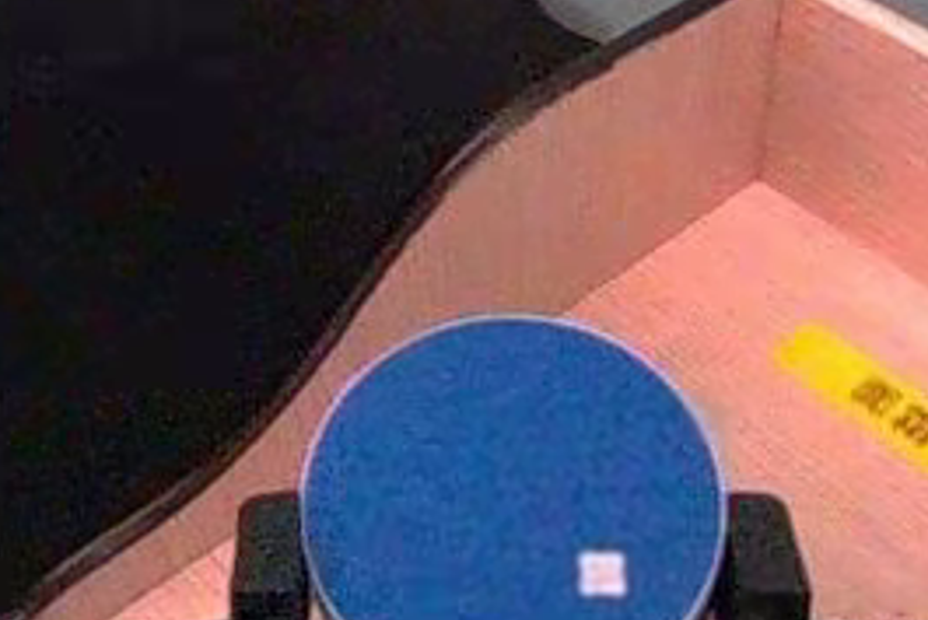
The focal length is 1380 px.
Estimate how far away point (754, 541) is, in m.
0.149
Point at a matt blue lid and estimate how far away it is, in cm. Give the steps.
Location: (513, 509)
Edge pixels: (302, 513), (726, 513)
Span in the image = 726 - 302 = 424 px
True span ≈ 4.5 cm
Depth = focal length · true span / span in the image = 1380 · 4.5 / 424 = 14.6 cm
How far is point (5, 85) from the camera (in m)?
0.479
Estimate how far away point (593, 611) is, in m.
0.142
